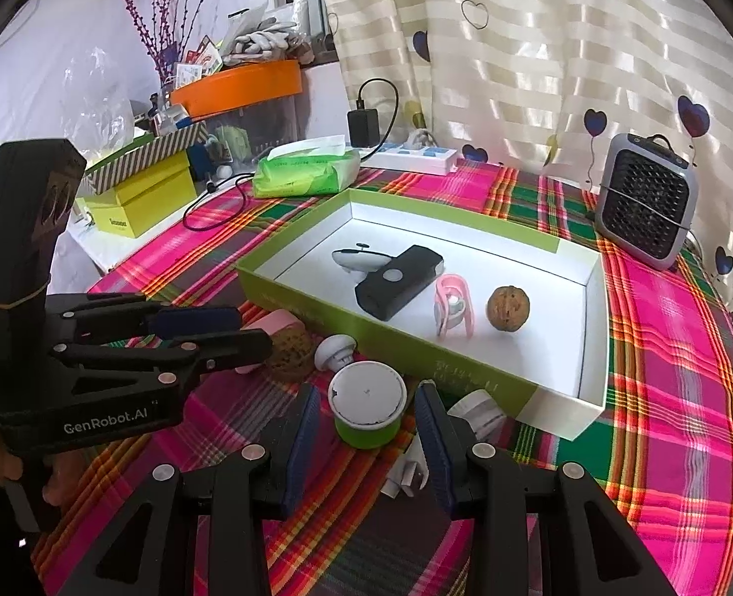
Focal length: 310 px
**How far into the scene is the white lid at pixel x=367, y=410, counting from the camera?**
Maybe 12.3 centimeters.

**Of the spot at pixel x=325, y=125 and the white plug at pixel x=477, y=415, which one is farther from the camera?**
I think the spot at pixel x=325, y=125.

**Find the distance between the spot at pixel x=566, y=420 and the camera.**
Roughly 11.9 centimeters from the viewpoint.

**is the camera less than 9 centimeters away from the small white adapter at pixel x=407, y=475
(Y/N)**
N

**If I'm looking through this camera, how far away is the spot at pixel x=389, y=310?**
19.4 centimeters from the camera.

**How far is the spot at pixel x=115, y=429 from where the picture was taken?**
That's 6.9 centimeters.

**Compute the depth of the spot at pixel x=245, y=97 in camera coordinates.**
Depth: 42.9 centimeters.

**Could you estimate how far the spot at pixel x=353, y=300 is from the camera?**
Around 22.2 centimeters.

